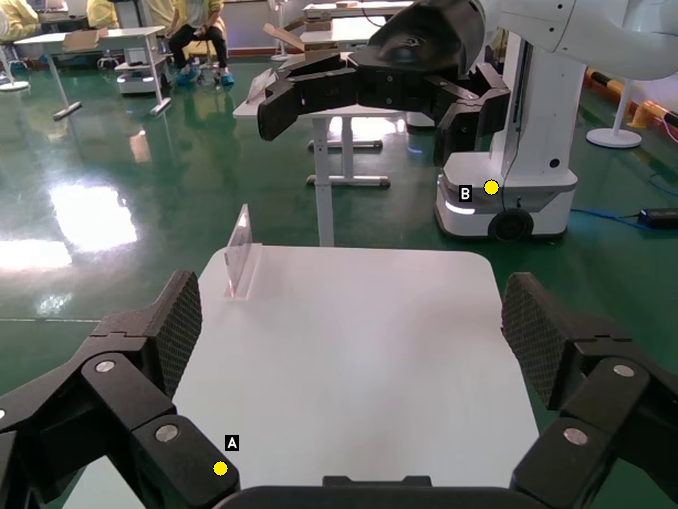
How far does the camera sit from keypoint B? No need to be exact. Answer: 1.6 m.
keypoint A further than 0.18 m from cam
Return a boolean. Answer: False
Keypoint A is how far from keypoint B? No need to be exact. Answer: 1.7 m.
